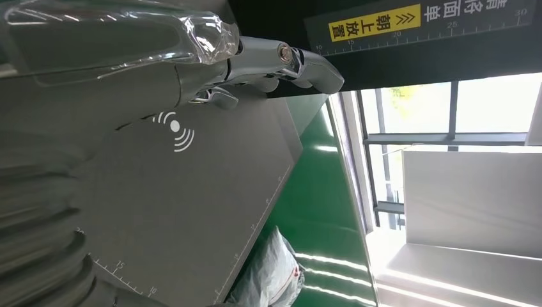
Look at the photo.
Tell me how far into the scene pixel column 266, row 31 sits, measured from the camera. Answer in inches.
From the viewpoint of this photo, pixel column 266, row 31 is 13.2 inches away.
